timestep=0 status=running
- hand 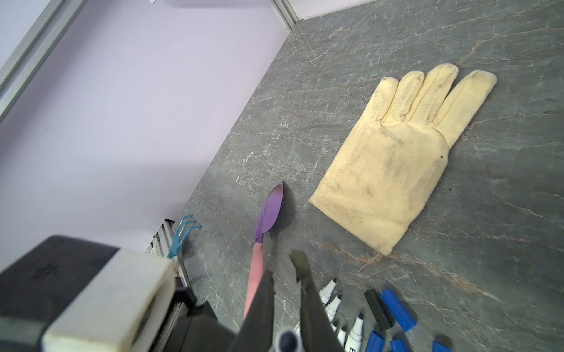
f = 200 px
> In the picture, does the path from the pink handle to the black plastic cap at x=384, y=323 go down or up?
down
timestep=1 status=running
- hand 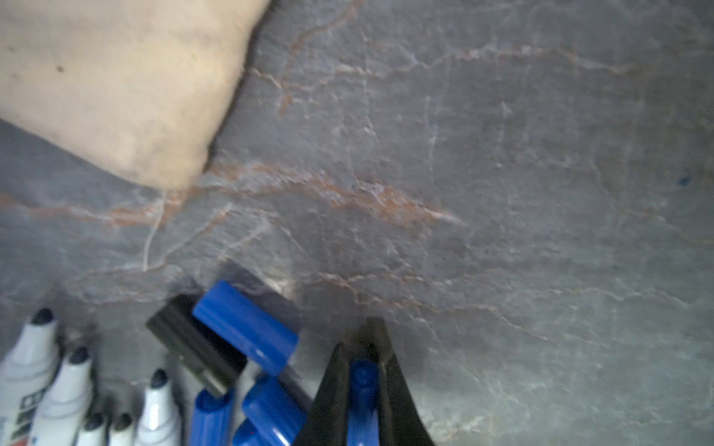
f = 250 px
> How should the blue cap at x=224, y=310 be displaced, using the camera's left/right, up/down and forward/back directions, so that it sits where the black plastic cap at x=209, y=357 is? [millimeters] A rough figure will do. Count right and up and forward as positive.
(-7, -16, +3)
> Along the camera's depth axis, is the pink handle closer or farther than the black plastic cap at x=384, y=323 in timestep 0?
farther
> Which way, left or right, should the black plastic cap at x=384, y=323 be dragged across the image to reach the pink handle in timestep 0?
left
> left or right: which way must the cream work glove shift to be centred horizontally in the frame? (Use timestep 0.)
left
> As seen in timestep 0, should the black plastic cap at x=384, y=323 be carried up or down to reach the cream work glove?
up
